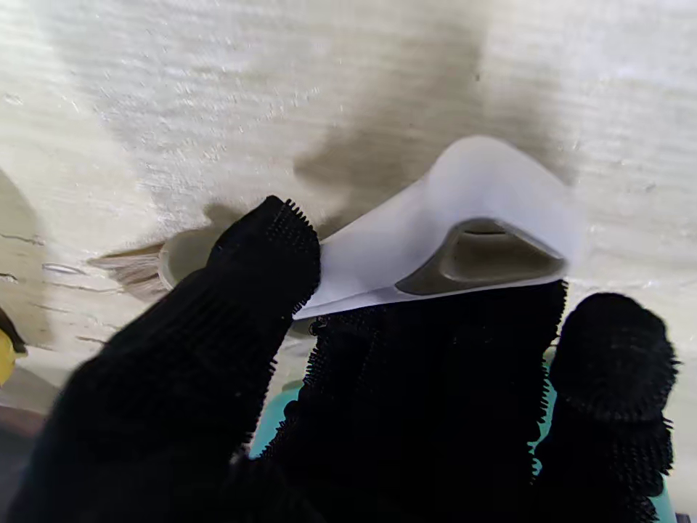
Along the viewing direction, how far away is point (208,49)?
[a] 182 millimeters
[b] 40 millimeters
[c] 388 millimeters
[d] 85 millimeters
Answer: d
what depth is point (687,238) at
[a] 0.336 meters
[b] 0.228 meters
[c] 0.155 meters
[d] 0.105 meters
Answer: d
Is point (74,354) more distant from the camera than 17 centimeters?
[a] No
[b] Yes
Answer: b
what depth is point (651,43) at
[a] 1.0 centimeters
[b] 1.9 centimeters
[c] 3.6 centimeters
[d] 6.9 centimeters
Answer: d
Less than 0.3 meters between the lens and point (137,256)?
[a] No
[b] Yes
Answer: b
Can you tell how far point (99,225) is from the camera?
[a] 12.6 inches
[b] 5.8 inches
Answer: b
